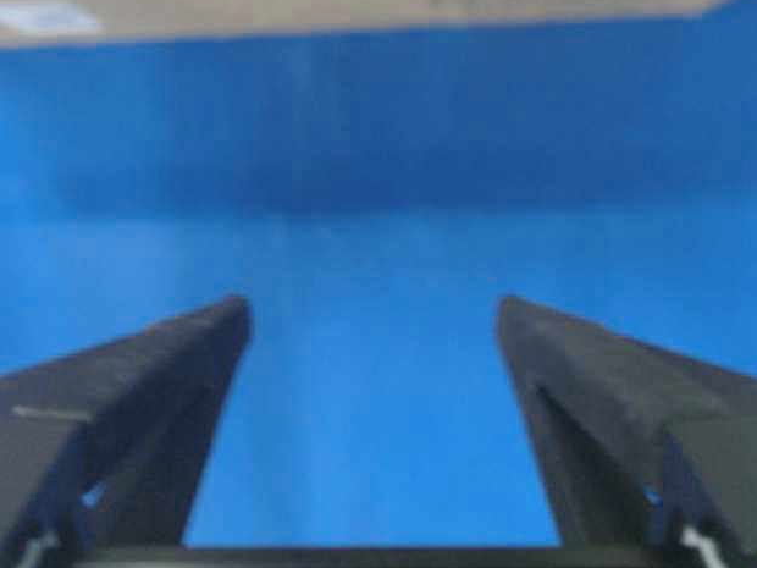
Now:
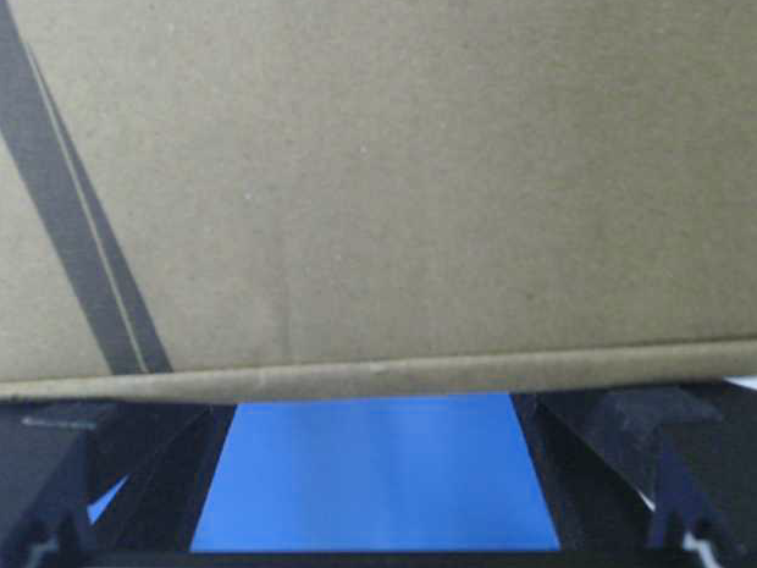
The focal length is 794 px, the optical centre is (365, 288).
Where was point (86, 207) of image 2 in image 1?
out of view
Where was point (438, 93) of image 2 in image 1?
out of view
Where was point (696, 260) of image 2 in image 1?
out of view
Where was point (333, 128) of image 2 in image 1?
out of view
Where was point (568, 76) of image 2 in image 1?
out of view
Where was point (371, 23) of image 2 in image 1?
out of view
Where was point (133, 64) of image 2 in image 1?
out of view
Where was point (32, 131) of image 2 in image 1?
out of view
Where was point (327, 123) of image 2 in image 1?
out of view
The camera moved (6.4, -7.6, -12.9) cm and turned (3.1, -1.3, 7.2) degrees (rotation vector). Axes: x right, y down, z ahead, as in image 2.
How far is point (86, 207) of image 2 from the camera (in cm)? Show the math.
Match in image 1: out of view, so can't triangulate
Estimated depth: about 9.5 cm
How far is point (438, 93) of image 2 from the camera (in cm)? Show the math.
Match in image 1: out of view, so can't triangulate
Estimated depth: about 8.9 cm
